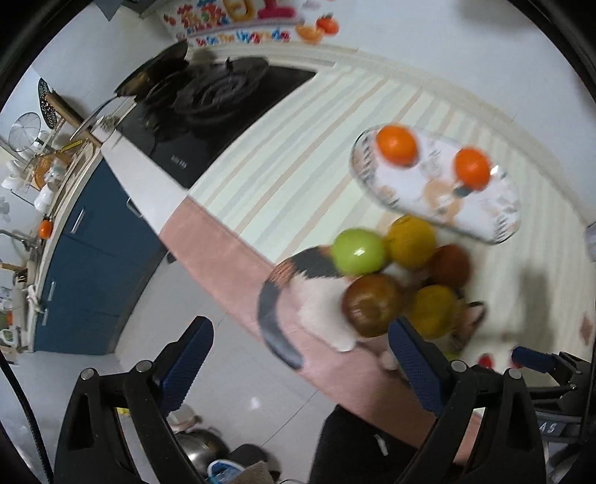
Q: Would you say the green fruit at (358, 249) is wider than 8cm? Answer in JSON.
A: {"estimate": false}
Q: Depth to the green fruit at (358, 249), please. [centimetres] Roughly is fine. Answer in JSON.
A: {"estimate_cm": 23}
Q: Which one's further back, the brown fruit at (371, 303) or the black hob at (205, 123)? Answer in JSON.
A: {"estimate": "black hob"}
